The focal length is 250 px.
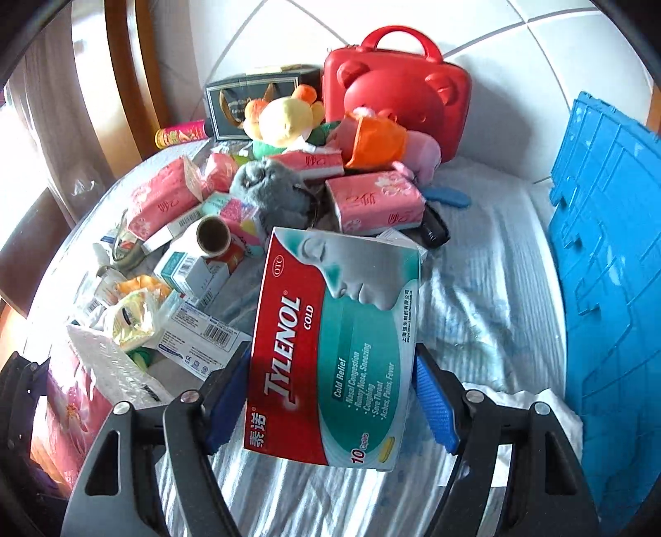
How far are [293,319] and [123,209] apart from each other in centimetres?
59.5

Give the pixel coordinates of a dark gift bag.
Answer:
(247, 98)

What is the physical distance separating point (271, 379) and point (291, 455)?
0.116ft

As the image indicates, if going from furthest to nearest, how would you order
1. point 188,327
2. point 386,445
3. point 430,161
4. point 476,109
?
point 476,109 → point 430,161 → point 188,327 → point 386,445

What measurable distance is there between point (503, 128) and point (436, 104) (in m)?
0.262

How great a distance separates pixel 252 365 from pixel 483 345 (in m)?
0.258

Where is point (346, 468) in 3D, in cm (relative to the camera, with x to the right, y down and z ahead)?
(1.5, 17.0, 18.2)

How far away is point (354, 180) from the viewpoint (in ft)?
1.079

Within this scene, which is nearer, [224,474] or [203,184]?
[224,474]

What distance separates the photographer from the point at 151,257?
0.326 metres

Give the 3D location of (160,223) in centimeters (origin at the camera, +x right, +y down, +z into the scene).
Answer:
(-23.7, -7.8, 29.1)

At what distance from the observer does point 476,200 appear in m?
0.409

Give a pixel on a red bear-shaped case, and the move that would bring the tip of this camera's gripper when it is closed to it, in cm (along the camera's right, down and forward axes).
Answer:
(396, 86), offset (11.6, -37.9, 21.4)

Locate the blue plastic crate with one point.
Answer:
(611,256)

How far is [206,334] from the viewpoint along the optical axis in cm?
23.2

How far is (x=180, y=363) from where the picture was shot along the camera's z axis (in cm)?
20.8

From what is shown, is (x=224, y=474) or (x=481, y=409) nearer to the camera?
(x=481, y=409)

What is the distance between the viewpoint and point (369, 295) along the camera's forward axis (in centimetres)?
11.0

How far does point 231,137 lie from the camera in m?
0.556

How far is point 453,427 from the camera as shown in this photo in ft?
0.211
